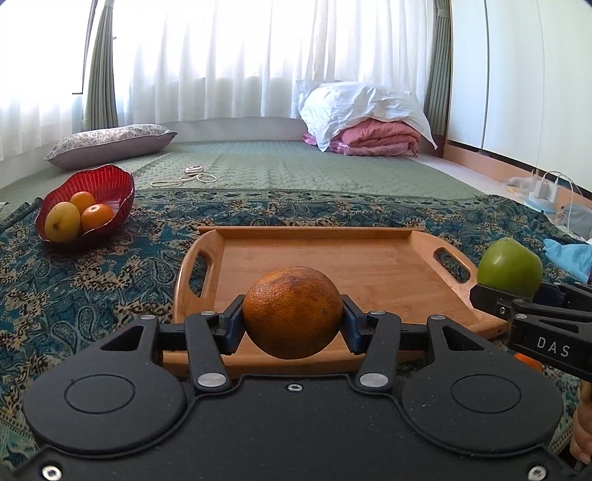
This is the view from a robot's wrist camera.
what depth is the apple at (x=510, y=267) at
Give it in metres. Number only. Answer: 0.152
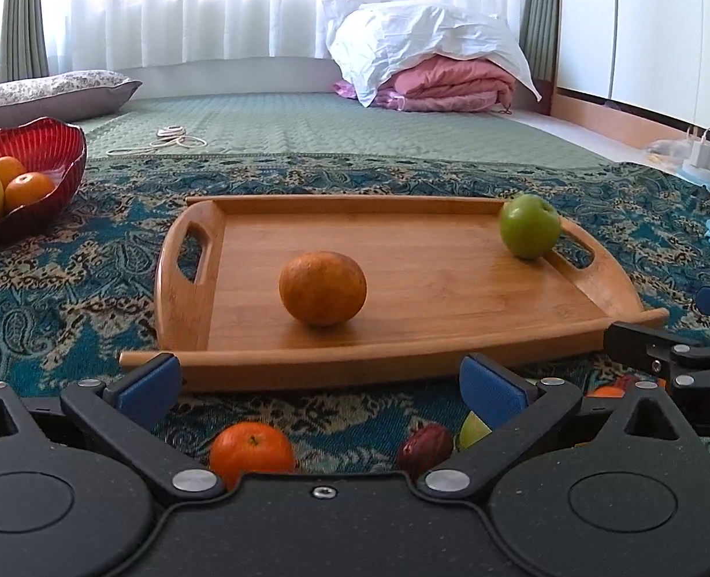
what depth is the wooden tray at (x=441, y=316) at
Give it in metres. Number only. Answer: 0.292
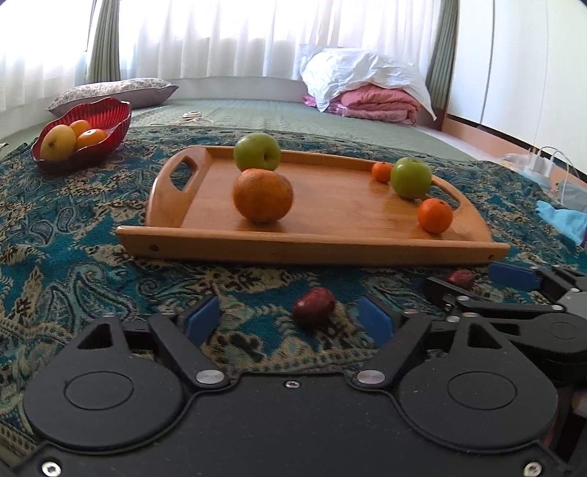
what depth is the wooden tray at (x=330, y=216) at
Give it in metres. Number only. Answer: 0.276
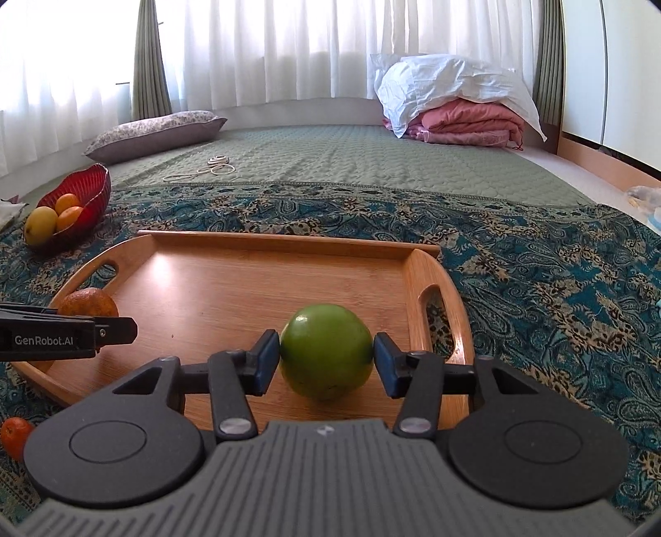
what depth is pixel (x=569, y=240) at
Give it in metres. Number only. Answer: 0.381
